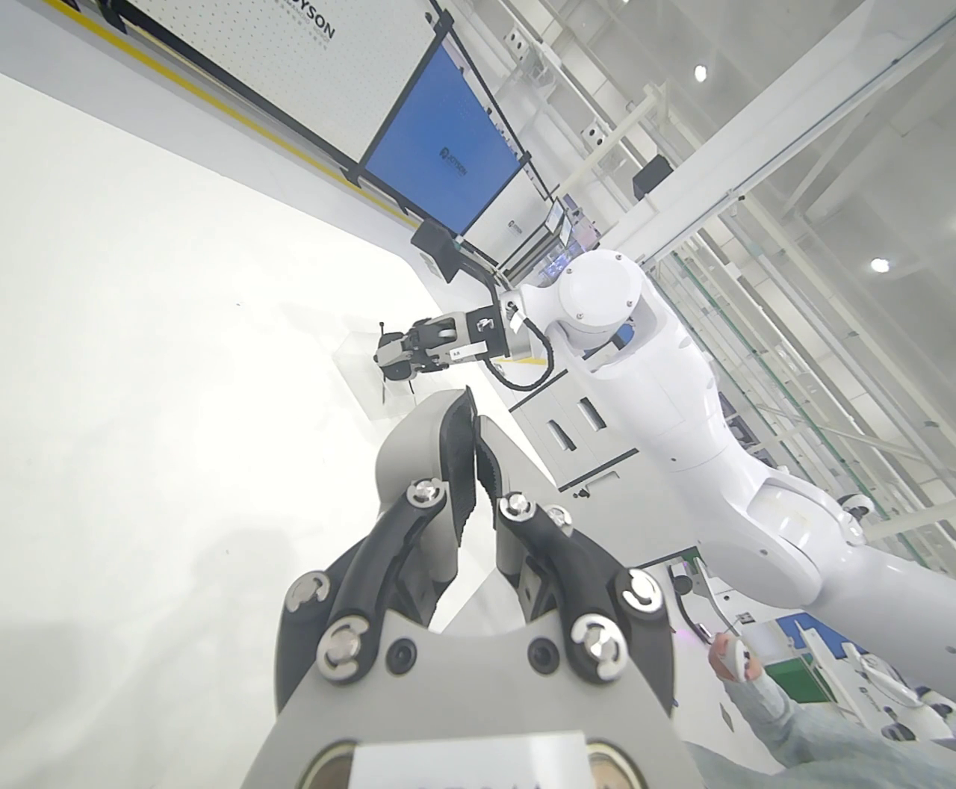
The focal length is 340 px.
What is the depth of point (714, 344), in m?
4.191
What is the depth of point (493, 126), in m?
2.335
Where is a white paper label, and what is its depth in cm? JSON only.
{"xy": [529, 760], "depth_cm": 4.8}
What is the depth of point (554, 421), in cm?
112.9
